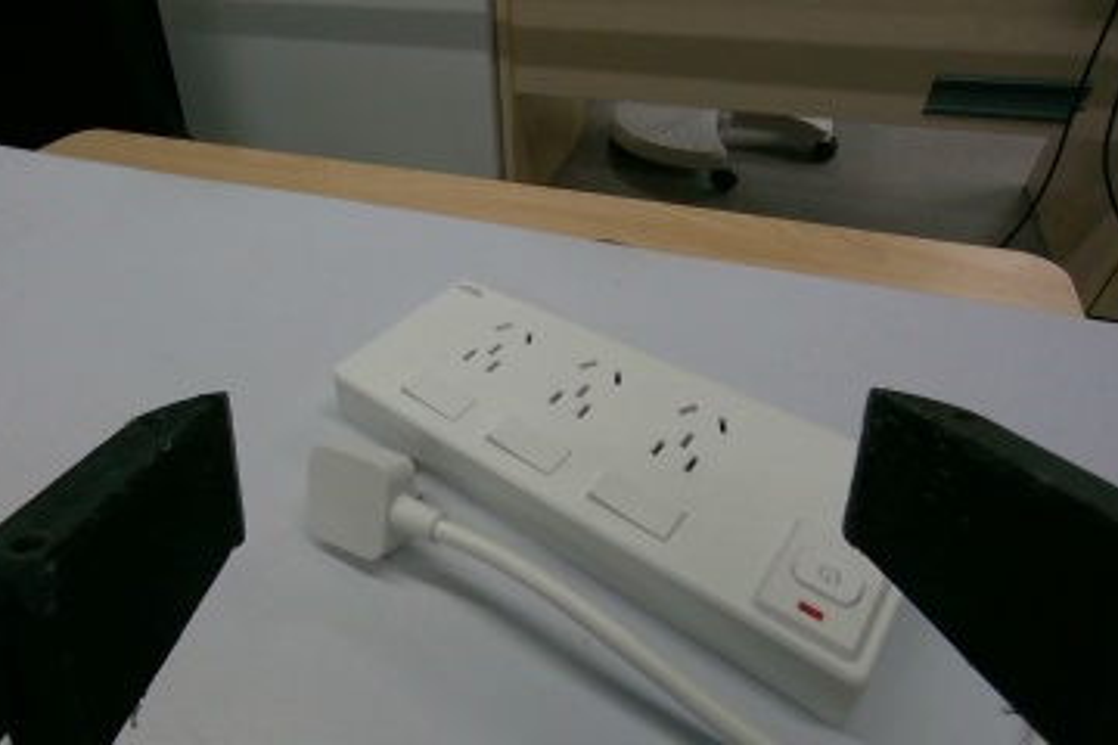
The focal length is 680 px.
Which way, right or left, should the white plug be pushed, as seen from the camera, to bring it to the middle of the picture?
(A) left (B) right
B
Turn the picture a quarter turn clockwise: would the white plug be above or below the power strip?
(A) below (B) above
B
